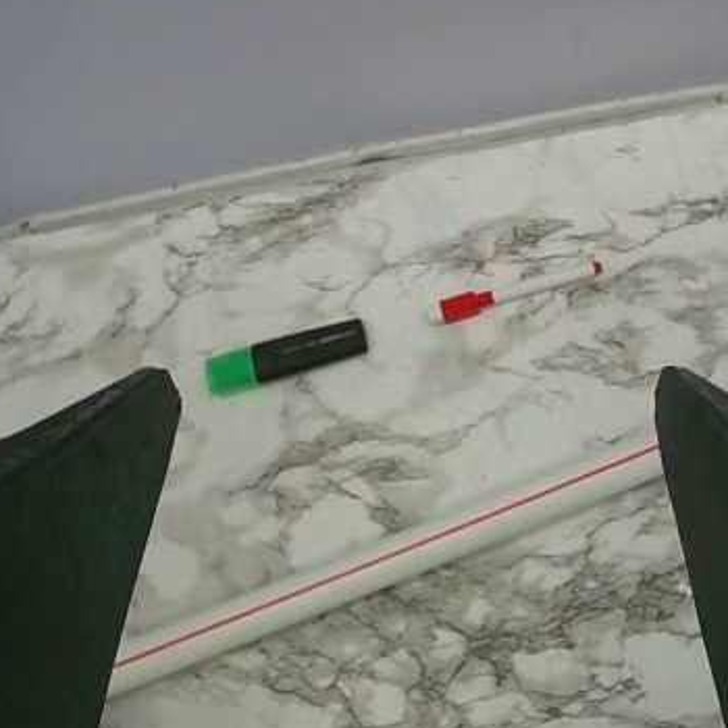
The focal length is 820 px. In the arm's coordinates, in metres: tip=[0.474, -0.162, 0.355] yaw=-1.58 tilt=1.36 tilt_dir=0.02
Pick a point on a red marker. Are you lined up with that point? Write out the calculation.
Red marker: at (471, 304)
Going straight down, the gripper lands at: (539, 603)
Gap right in the image ≈ -0.033 m
Gap up in the image ≈ 0.178 m
Image right, in the arm's axes = (cos(yaw), sin(yaw)) = (cos(-1.58), sin(-1.58)) = (-0.009, -1.000)
Image up, in the arm's axes = (-sin(yaw), cos(yaw)) = (1.000, -0.009)
Move = gap right * image right + gap up * image up = -0.033 * (-0.009, -1.000) + 0.178 * (1.000, -0.009) = (0.178, 0.031) m
Target = tip + move = (0.474, -0.162) + (0.178, 0.031) = (0.652, -0.131) m
Distance to move = sqrt(0.178^2 + 0.031^2) = 0.181 m
Lined up (within 0.02 m)? 0.181 >= 0.02, so no
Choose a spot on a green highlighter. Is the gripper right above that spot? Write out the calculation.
Green highlighter: at (263, 362)
Going straight down, the gripper lands at: (539, 603)
Gap right in the image ≈ -0.166 m
Gap up in the image ≈ 0.146 m
Image right, in the arm's axes = (cos(yaw), sin(yaw)) = (cos(-1.58), sin(-1.58)) = (-0.009, -1.000)
Image up, in the arm's axes = (-sin(yaw), cos(yaw)) = (1.000, -0.009)
Move = gap right * image right + gap up * image up = -0.166 * (-0.009, -1.000) + 0.146 * (1.000, -0.009) = (0.147, 0.165) m
Target = tip + move = (0.474, -0.162) + (0.147, 0.165) = (0.621, 0.003) m
Distance to move = sqrt(0.147^2 + 0.165^2) = 0.221 m
Lined up (within 0.02 m)? 0.221 >= 0.02, so no
